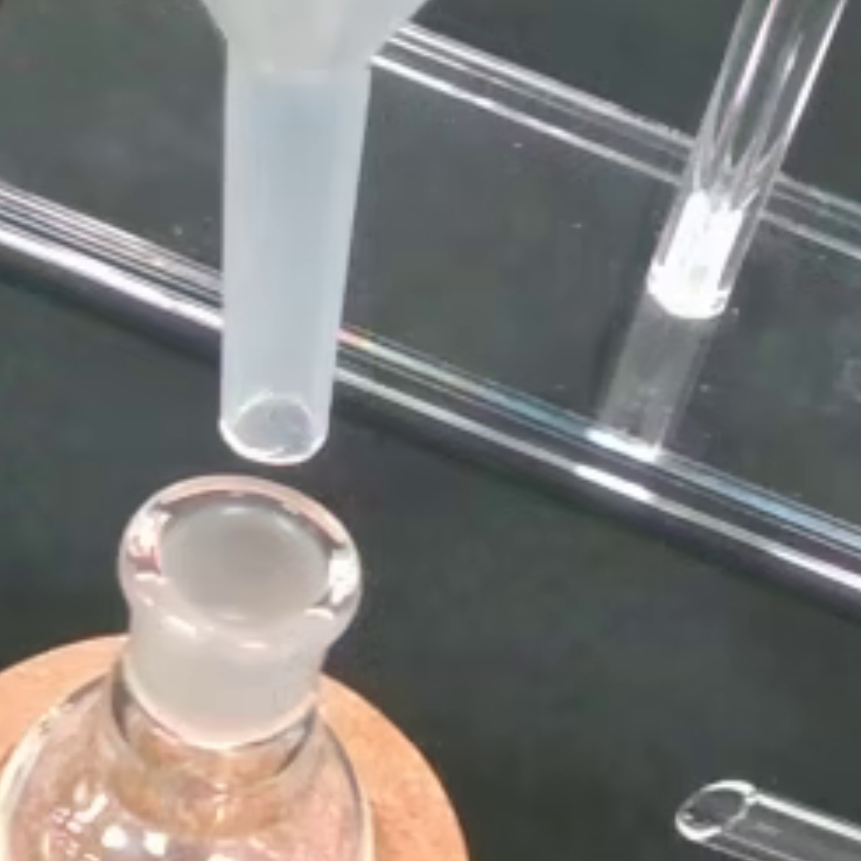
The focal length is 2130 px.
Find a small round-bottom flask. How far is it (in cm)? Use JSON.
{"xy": [215, 789], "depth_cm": 25.5}
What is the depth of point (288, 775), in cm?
25.9
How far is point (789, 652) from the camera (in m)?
0.370
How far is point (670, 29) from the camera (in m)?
0.476
